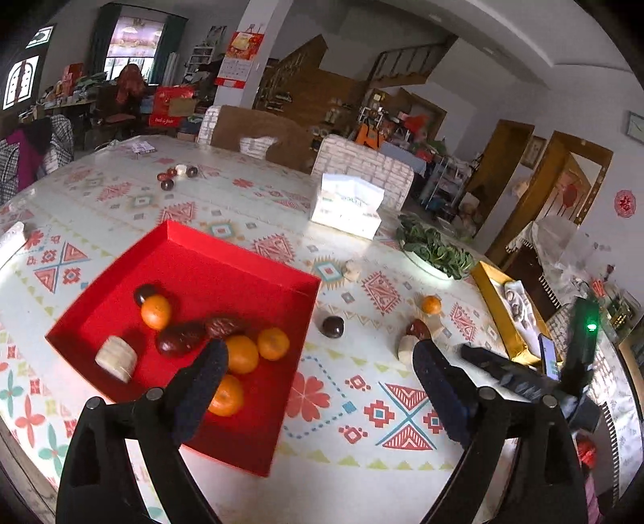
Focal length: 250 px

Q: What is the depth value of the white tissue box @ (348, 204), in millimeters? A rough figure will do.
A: 458 mm
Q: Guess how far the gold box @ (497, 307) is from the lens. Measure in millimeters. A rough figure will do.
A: 441 mm
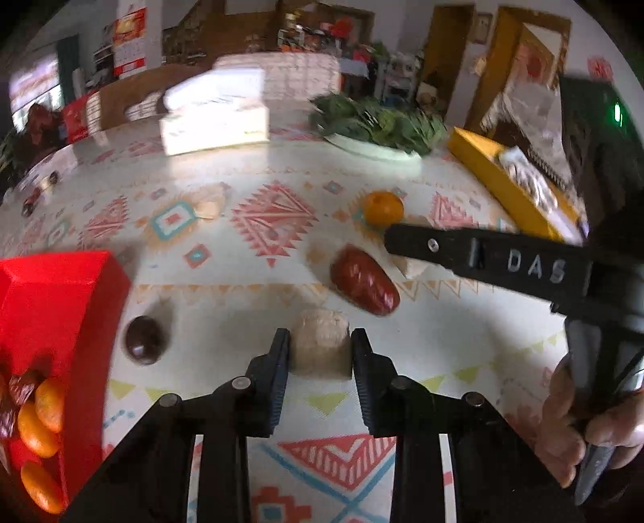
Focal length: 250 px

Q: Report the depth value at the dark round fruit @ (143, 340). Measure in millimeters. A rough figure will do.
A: 99 mm
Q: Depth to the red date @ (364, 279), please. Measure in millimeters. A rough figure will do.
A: 130 mm
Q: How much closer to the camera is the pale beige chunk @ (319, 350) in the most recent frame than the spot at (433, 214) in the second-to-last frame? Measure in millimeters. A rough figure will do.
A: 3323 mm
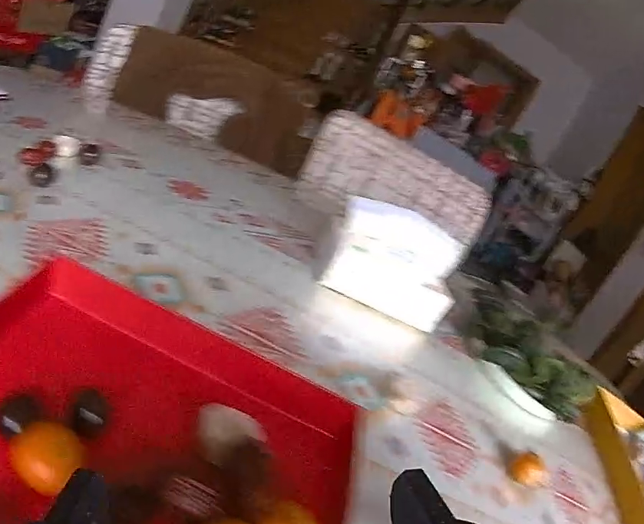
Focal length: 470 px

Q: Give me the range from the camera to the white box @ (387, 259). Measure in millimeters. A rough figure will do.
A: 476 mm
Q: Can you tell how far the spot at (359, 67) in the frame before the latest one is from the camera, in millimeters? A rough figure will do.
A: 1846 mm
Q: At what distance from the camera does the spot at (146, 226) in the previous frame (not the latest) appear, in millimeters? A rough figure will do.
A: 174 mm
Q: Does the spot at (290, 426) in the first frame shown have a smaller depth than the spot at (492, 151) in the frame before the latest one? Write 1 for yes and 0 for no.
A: 1
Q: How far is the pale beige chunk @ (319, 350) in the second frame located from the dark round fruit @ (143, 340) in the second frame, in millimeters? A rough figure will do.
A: 90 mm
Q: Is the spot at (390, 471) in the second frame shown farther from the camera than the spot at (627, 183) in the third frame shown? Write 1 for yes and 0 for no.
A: 0
